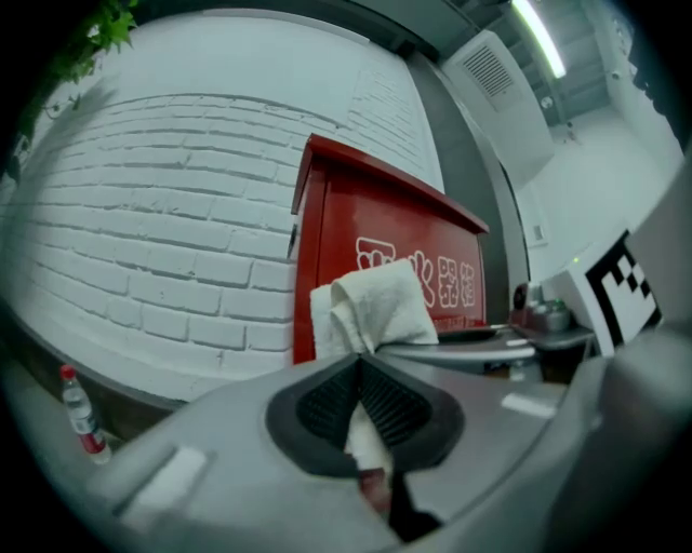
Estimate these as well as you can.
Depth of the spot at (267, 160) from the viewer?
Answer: roughly 33.6 centimetres
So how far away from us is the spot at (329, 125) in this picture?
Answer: roughly 42.4 centimetres
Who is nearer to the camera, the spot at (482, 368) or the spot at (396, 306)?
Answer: the spot at (482, 368)
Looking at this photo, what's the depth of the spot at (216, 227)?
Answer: roughly 28.1 centimetres
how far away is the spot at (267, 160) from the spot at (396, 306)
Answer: roughly 45.5 centimetres
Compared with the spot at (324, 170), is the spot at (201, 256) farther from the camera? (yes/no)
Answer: yes
